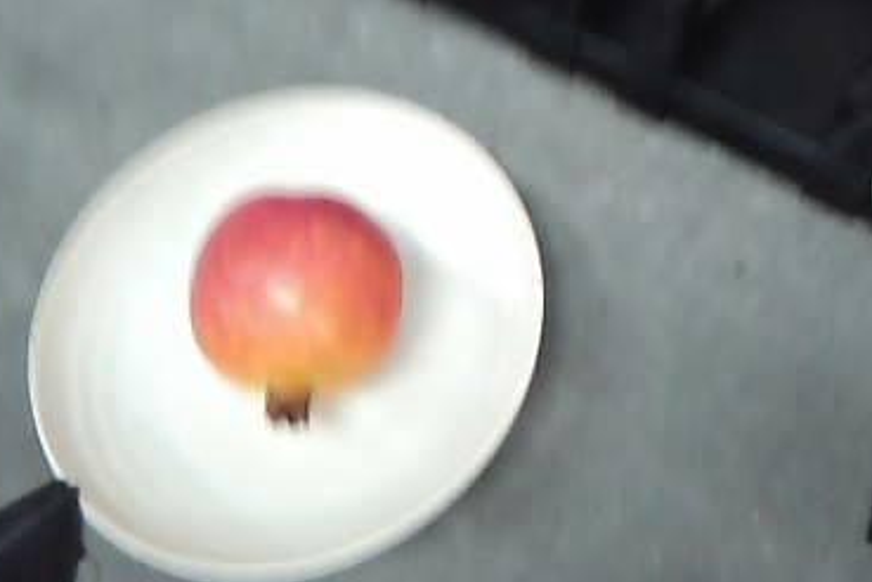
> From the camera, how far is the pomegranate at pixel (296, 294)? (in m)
0.361 meters
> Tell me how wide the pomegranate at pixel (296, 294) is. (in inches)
2.9 inches
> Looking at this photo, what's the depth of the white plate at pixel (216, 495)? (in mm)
396 millimeters
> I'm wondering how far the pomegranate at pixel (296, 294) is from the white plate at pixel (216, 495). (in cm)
9.0 centimeters
